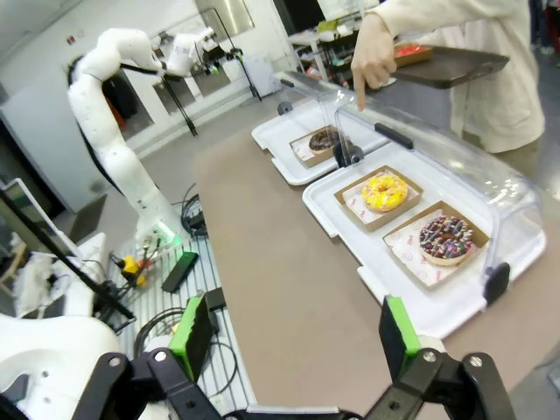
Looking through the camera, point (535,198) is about 33.3 cm away.
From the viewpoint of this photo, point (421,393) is 8.2 cm away.
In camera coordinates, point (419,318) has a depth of 42.2 cm.
